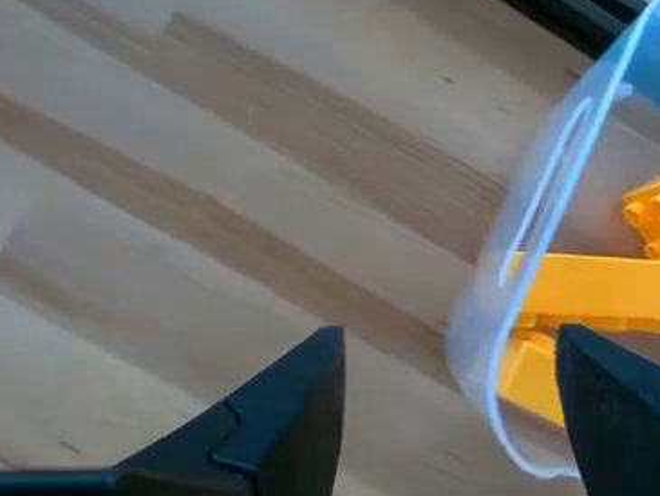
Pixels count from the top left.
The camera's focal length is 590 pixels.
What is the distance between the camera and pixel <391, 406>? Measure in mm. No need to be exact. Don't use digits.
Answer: Two hundred nine millimetres.
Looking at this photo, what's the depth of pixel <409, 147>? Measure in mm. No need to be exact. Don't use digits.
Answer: Two hundred seventeen millimetres.
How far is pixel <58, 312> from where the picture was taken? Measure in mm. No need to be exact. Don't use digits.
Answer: Two hundred five millimetres.
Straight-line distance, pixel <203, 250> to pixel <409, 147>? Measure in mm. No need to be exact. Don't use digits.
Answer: Eighty-three millimetres.
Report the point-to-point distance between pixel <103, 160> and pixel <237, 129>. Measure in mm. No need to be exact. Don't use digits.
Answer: Forty-six millimetres.
